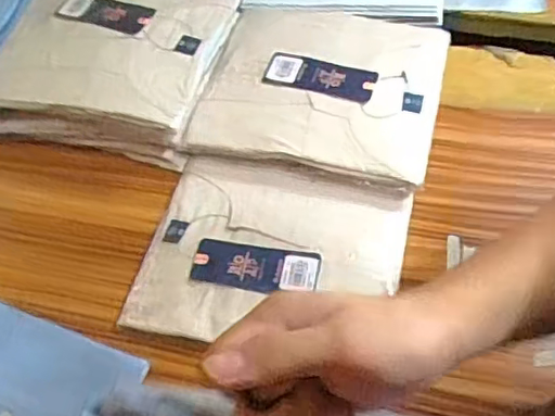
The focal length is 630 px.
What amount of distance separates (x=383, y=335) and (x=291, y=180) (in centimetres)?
36.7

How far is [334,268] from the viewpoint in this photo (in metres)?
0.59

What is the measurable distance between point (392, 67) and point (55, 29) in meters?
0.38

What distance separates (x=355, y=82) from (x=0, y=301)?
16.42 inches

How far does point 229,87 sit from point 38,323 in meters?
0.31

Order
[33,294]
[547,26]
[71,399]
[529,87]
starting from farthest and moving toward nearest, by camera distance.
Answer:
1. [547,26]
2. [529,87]
3. [33,294]
4. [71,399]

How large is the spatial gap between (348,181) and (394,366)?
13.90 inches

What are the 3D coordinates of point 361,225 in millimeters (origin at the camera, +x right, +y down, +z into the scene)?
(83, 17, 617)

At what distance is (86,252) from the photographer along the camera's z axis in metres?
0.65

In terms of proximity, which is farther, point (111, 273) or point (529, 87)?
point (529, 87)

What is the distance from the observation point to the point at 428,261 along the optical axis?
1.992ft

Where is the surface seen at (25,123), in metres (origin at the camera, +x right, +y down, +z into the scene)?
(-0.279, -0.094, 0.705)

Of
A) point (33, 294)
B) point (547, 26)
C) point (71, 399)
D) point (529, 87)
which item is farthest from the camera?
point (547, 26)

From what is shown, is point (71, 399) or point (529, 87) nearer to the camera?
point (71, 399)

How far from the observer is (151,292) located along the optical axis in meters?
0.60

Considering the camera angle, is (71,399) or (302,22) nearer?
(71,399)

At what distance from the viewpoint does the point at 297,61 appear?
2.231 ft

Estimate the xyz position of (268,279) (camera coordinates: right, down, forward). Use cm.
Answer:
(-0.8, 6.7, 59.1)

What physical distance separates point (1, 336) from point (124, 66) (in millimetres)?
290

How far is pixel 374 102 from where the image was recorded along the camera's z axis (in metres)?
0.65

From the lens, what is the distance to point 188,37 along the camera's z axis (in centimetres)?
68.0

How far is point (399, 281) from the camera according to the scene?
1.938 ft

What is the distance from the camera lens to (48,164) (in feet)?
2.36
